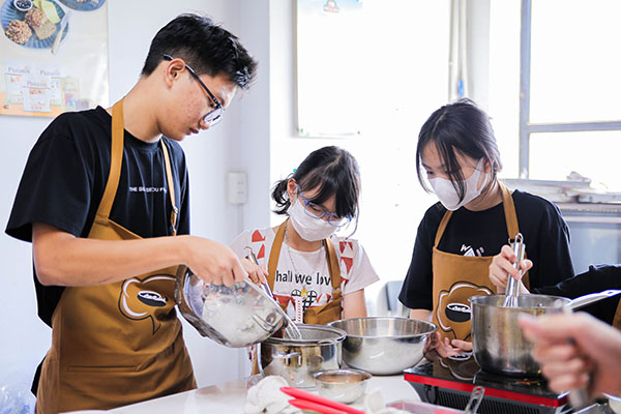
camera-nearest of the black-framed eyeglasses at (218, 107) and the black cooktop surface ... black cooktop surface
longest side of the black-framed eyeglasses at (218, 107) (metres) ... 0.17
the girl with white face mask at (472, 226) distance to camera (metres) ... 2.10
